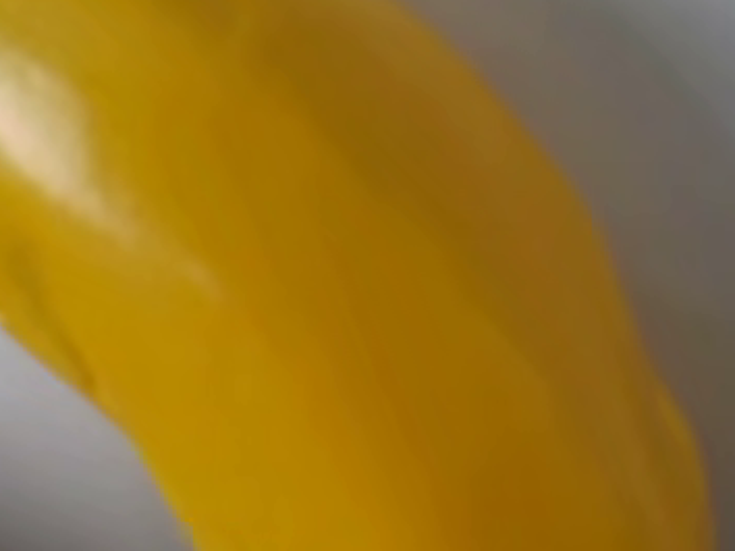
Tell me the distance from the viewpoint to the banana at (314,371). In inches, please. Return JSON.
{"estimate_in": 3}
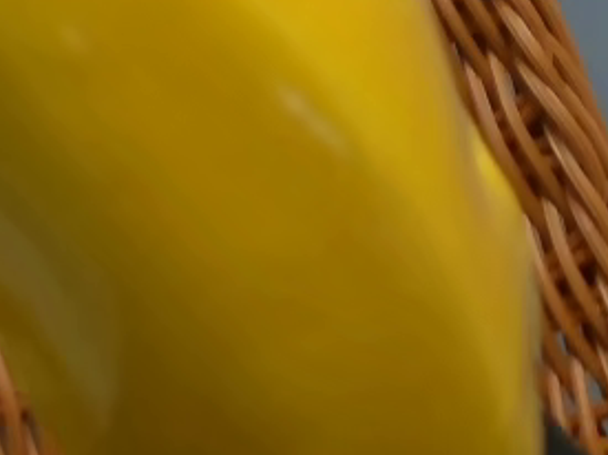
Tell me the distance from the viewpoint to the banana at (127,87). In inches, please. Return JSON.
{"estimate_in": 3}
